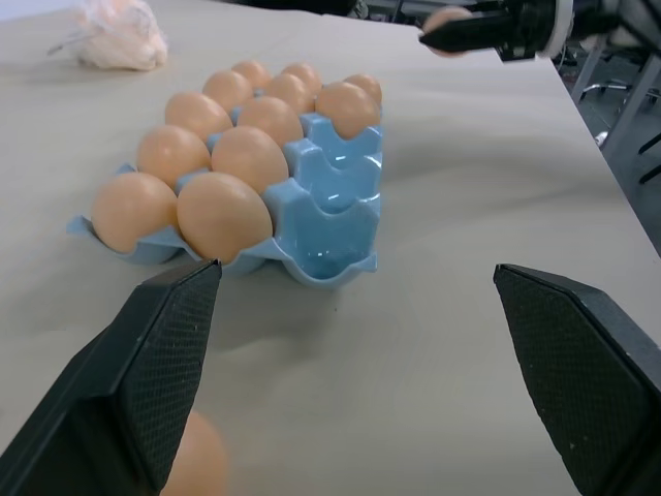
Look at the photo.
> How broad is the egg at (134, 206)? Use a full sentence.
The physical width of the egg at (134, 206) comes out to 3.8 centimetres.
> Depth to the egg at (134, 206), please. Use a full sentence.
Looking through the camera, the egg at (134, 206) is about 17.8 centimetres away.
